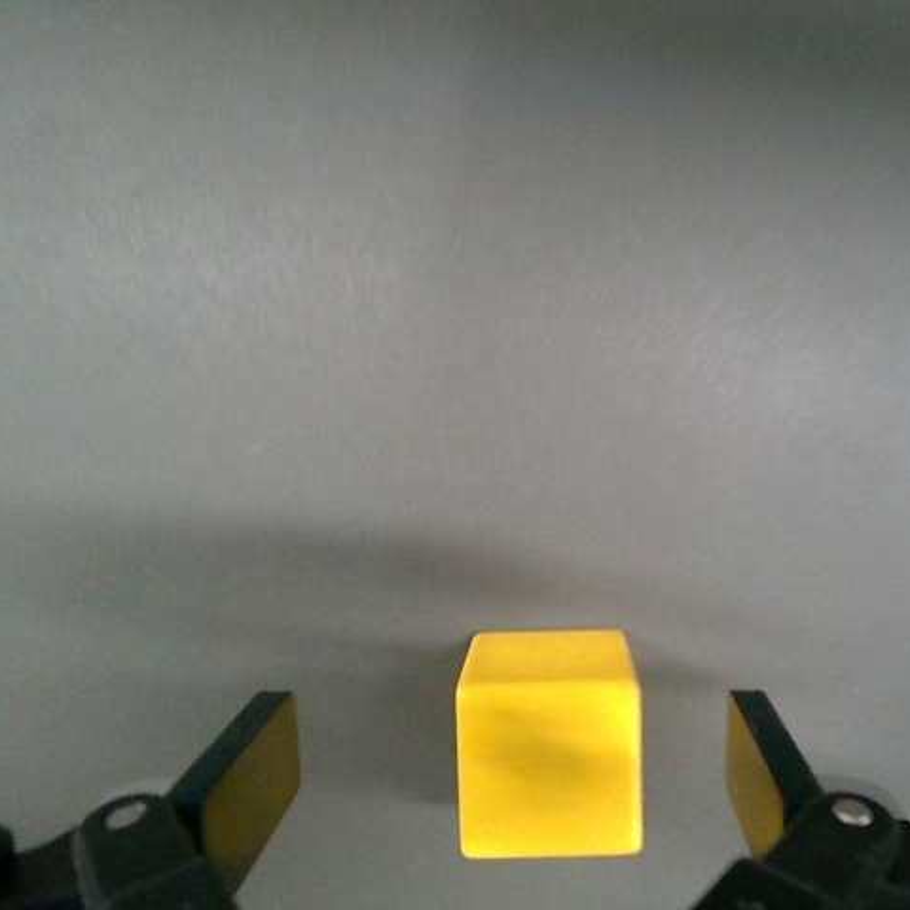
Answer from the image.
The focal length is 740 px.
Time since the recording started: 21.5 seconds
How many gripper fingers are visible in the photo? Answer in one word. Two
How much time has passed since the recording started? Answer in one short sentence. 21.5 seconds have passed since the recording started.
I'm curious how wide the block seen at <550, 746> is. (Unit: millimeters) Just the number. 50
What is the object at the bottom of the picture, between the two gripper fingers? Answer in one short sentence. It is a yellow cube-shaped block.
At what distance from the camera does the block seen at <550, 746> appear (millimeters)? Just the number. 196
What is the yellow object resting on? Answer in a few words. A plain grey surface
